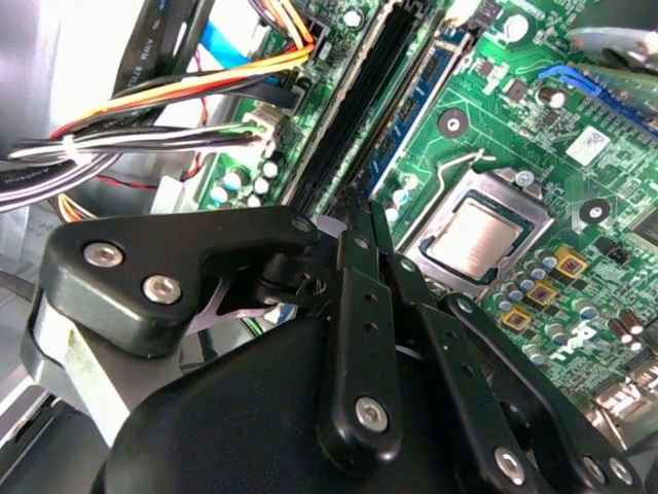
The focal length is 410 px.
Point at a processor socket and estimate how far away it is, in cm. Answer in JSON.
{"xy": [478, 237], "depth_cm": 18.1}
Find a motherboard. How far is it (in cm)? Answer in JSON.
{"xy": [499, 129], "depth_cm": 16.3}
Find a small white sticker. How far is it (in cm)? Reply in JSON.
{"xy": [592, 141], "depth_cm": 16.1}
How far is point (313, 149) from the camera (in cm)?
16.4
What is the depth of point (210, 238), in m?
0.09
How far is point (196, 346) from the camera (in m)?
0.25
